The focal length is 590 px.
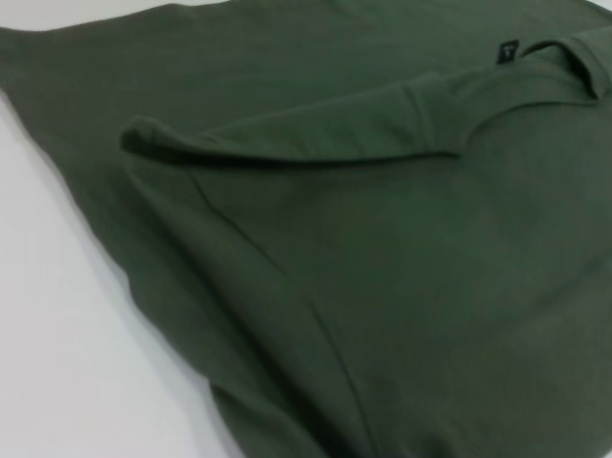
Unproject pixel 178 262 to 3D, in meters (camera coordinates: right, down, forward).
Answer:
(-0.063, 0.017, 0.292)

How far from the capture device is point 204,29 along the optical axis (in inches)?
17.93

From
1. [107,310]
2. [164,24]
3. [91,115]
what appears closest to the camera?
[107,310]

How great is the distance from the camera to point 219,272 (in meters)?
0.286

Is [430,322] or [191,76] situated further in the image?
[191,76]

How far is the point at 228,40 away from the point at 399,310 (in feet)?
0.871

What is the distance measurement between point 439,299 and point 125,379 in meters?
0.152

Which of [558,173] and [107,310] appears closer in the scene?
[107,310]

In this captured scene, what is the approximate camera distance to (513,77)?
17.84 inches

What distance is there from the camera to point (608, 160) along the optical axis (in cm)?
41.1

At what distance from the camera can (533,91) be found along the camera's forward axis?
17.73 inches

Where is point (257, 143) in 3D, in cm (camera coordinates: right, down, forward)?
(-2.9, -5.2, 35.6)

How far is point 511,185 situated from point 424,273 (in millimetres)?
108

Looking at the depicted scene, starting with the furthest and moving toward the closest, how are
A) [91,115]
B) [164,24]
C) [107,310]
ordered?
1. [164,24]
2. [91,115]
3. [107,310]

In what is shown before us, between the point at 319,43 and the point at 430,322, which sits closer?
the point at 430,322

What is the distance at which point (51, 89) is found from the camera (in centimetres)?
37.7

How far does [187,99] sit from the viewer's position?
391 millimetres

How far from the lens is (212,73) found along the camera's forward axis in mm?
416

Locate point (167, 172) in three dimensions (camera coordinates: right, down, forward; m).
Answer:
(-0.078, -0.032, 0.332)

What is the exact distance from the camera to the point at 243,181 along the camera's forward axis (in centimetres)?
33.9

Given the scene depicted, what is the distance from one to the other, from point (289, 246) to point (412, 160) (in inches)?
4.59

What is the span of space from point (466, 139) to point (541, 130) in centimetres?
6.3

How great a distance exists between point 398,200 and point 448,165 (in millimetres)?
57
